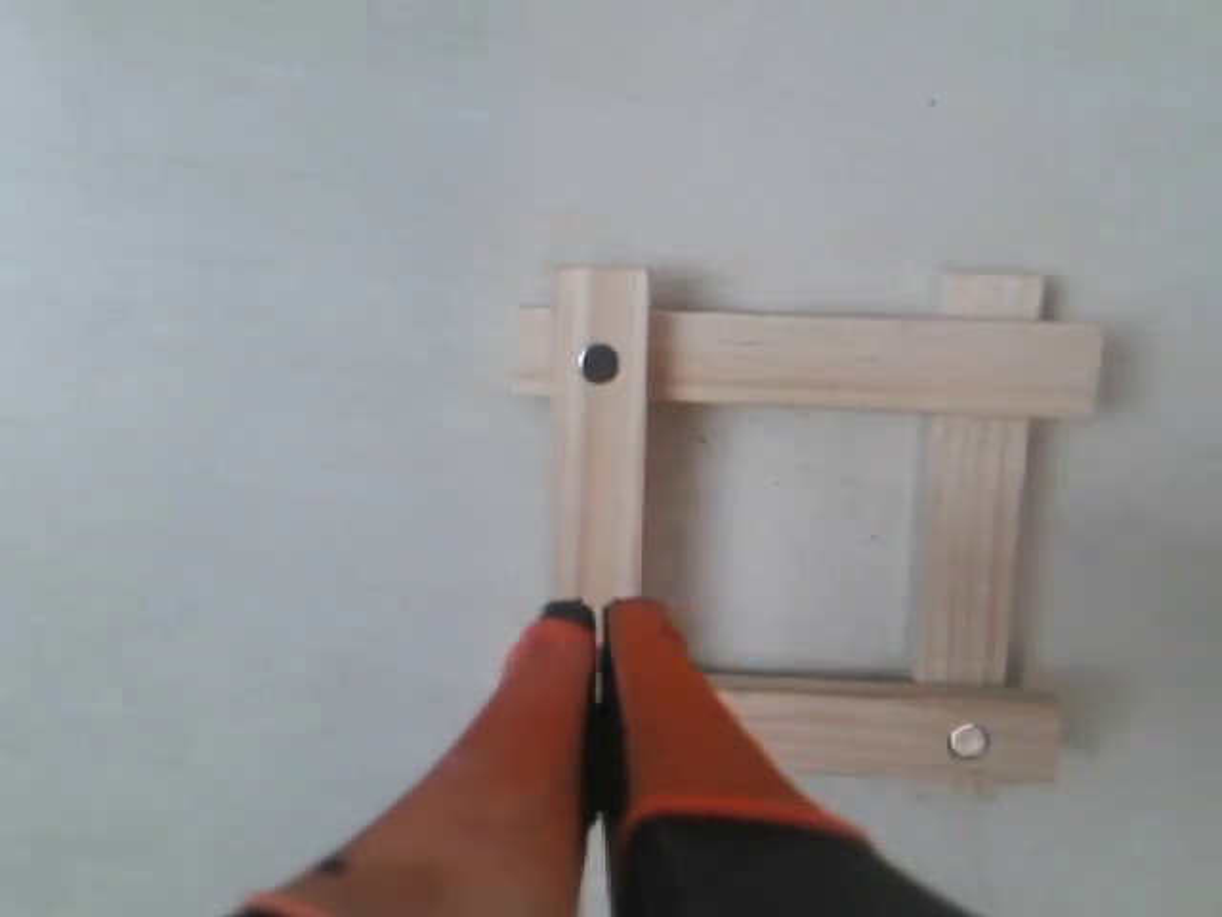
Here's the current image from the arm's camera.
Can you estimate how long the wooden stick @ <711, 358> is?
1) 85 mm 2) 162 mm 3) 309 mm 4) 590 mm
1
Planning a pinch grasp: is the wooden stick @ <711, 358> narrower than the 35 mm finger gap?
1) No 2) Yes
2
